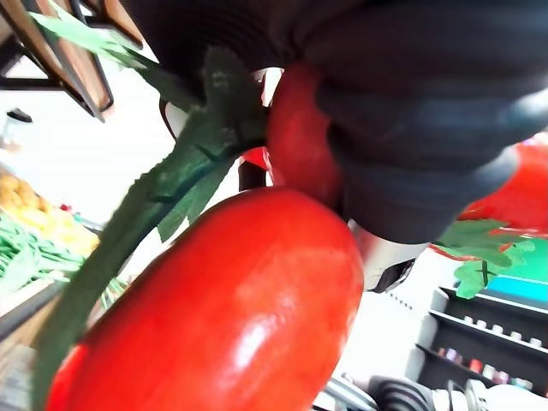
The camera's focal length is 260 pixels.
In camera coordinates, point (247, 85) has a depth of 0.085 m.
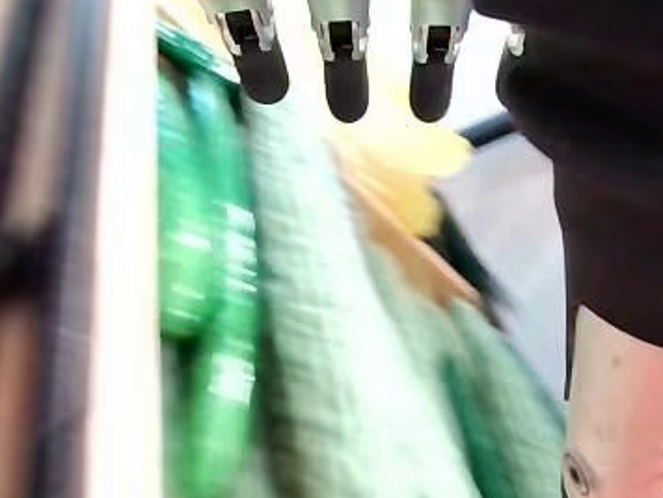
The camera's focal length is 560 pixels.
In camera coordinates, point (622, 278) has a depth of 0.071 m.
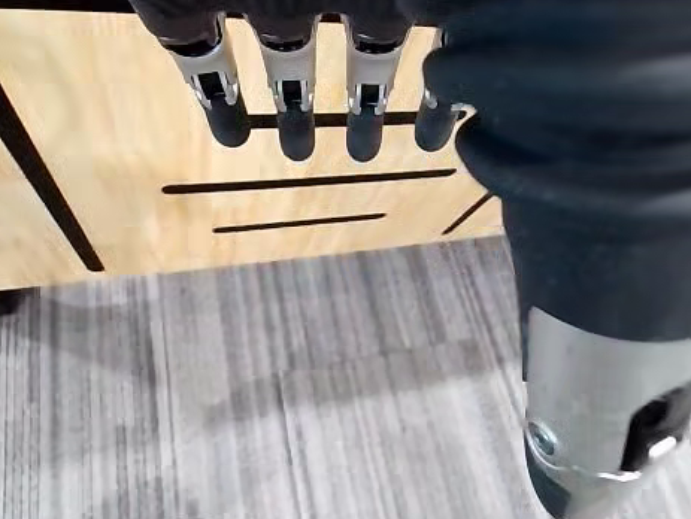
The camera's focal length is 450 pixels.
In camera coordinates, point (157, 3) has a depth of 0.088 m.
